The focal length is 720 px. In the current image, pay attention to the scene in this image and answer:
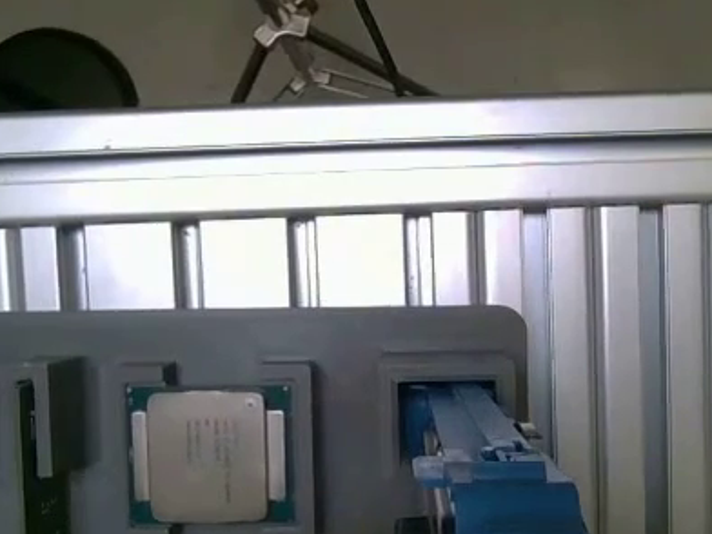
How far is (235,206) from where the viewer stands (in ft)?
0.82

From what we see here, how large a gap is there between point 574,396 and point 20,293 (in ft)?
0.63

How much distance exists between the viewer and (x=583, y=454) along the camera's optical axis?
0.779 feet

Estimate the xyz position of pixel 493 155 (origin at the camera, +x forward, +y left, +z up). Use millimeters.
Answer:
(247, -47, 38)

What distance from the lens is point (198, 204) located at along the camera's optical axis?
9.88 inches

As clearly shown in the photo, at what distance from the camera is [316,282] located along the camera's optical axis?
24.9 centimetres

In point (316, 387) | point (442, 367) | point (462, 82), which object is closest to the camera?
point (442, 367)

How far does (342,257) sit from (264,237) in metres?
0.03

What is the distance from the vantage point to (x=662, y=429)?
0.781ft

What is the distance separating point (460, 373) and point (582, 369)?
0.06 meters

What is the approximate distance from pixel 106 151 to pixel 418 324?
121mm

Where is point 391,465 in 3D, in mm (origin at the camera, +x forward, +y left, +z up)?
(221, -11, -62)

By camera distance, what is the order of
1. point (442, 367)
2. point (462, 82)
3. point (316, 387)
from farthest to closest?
1. point (462, 82)
2. point (316, 387)
3. point (442, 367)

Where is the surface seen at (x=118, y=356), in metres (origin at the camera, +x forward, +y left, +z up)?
(0.243, 0.078, -0.030)

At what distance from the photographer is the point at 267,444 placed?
0.23 meters

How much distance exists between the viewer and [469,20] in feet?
3.50

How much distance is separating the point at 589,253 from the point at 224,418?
0.438 ft

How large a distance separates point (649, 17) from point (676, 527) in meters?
0.99

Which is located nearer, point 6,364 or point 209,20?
point 6,364

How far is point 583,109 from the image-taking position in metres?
0.24

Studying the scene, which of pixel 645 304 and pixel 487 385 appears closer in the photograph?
pixel 487 385

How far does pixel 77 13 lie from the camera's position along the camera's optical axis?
109.1 centimetres
